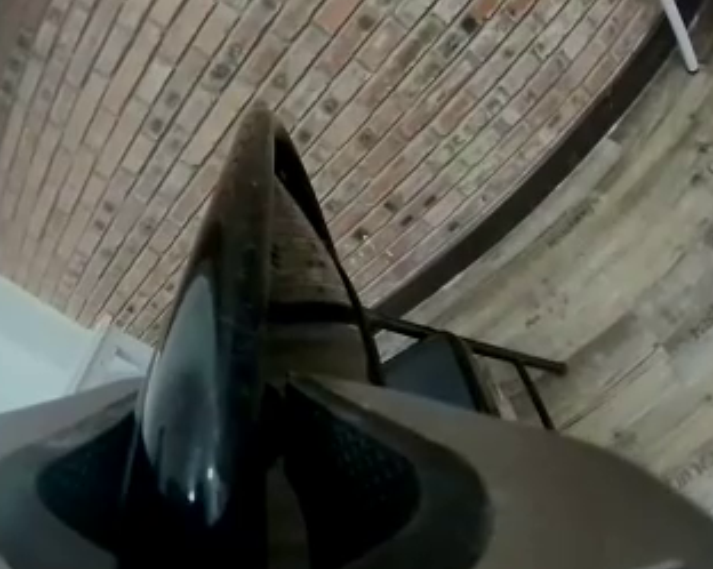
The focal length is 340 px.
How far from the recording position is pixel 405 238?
92.9 cm

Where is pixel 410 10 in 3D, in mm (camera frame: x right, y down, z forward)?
(144, -516, 568)

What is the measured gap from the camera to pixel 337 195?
810mm

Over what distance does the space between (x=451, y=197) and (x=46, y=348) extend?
4.358 ft

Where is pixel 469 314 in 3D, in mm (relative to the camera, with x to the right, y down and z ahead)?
(290, 79, 940)

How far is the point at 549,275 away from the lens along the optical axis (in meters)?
0.82

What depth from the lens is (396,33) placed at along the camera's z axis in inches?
23.35

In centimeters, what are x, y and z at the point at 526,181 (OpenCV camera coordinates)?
(44.0, -23.7, 86.7)

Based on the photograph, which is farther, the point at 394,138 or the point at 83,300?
the point at 83,300

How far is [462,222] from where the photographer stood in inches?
36.52

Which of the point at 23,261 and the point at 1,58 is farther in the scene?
the point at 23,261

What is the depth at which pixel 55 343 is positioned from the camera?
894 millimetres

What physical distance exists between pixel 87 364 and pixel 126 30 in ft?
2.48

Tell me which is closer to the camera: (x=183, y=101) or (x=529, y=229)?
(x=183, y=101)

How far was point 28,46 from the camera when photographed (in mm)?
402

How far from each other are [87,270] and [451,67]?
3.678ft

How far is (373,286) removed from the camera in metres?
1.03

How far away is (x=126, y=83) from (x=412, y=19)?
0.62m

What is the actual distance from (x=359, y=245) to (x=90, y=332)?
1.00m

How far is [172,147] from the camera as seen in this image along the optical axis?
2.134 feet

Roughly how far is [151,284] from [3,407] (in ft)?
2.08
